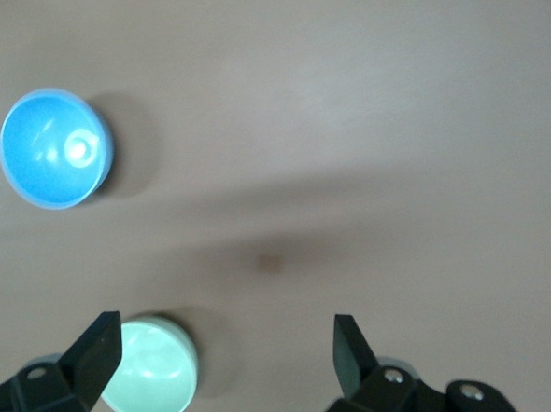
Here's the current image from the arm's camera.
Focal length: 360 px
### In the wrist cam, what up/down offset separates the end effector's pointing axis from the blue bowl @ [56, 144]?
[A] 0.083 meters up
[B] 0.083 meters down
[A]

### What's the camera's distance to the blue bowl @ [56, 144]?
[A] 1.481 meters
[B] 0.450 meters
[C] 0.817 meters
[B]

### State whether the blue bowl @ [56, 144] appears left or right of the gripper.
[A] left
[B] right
[A]

